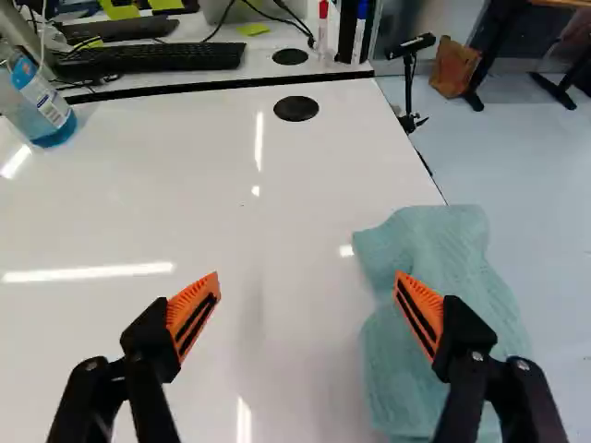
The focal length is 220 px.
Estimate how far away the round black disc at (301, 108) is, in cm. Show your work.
Physical size: about 9.0 cm
Edge pixels: (273, 108), (319, 108)
Size in pixels = 319 - 273 = 46 px
Depth = focal length * physical size / size in pixels = 220 * 9.0 / 46 = 43.0 cm
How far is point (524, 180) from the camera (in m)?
1.375
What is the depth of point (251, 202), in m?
0.311
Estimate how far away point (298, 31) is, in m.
0.618
